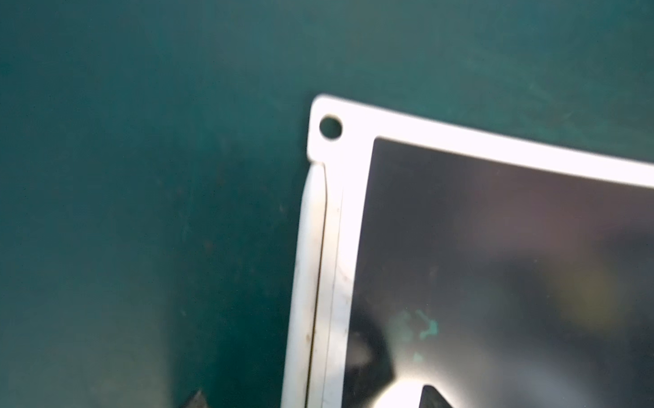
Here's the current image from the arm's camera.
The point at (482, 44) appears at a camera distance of 12cm.
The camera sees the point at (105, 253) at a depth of 9cm.
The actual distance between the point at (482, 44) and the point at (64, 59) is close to 14cm.
